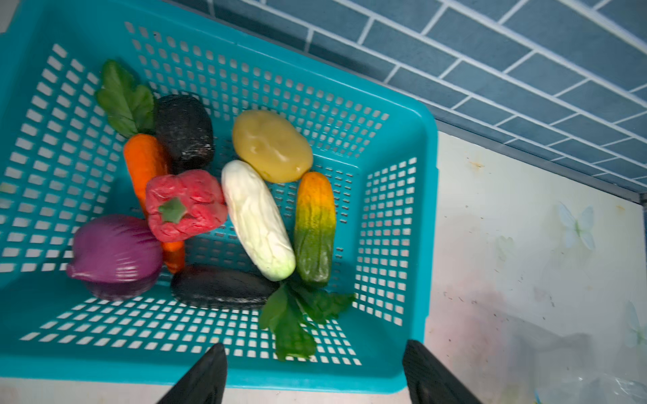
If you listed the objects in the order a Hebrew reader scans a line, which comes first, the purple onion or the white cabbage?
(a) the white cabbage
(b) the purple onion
a
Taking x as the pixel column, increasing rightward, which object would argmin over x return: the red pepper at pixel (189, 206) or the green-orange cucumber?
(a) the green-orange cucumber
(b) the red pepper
b
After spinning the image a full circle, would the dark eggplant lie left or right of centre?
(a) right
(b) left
b
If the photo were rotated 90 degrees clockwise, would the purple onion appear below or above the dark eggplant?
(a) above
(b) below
a
